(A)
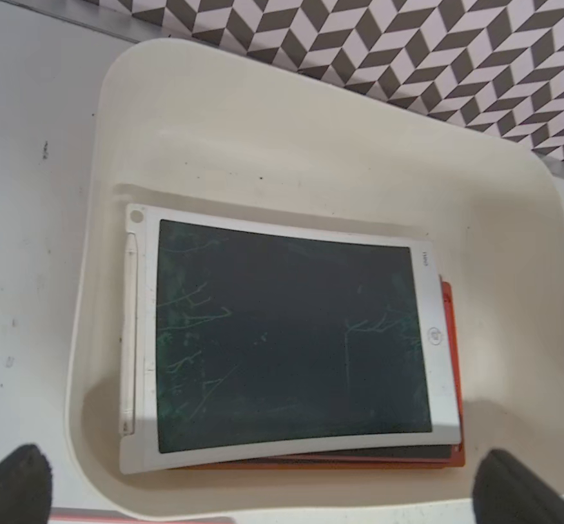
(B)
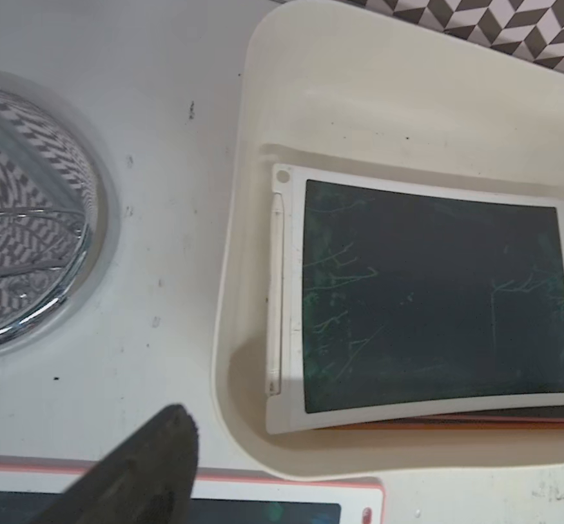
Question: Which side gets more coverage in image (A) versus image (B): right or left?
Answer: Right

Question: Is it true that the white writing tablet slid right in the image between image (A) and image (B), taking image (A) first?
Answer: Yes

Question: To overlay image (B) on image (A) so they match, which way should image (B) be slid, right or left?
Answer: Left

